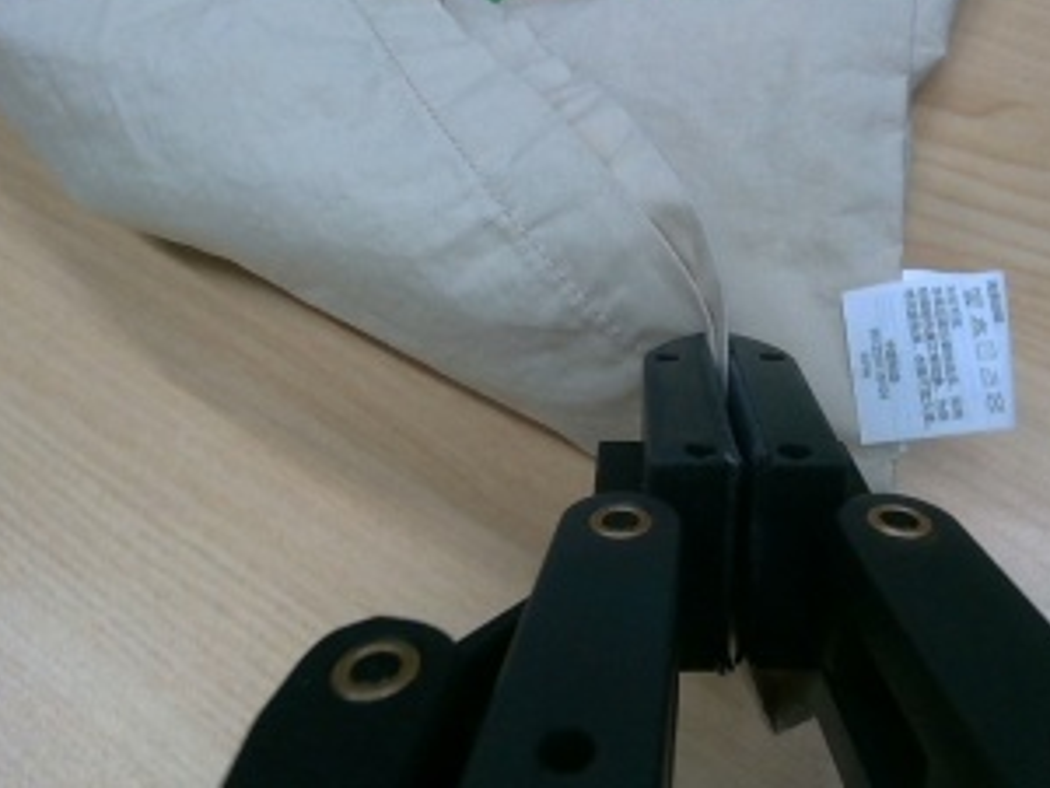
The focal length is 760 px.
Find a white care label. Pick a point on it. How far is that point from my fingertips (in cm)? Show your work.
Where the fingertips would meet: at (696, 411), depth ≈ 11.2 cm
White care label: at (929, 323), depth ≈ 13.4 cm
Forward = object depth − fingertip depth = 13.4 − 11.2 = 2.2 cm
Right of the fingertips ≈ 4.3 cm
Down from the fingertips ≈ -1.4 cm
Straight-line distance = √(forward² + right² + down²) = √(2.2² + 4.3² + (-1.4)²) = 5.0 cm
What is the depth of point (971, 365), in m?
0.130
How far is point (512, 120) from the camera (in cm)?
13.4
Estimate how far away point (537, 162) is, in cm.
12.9
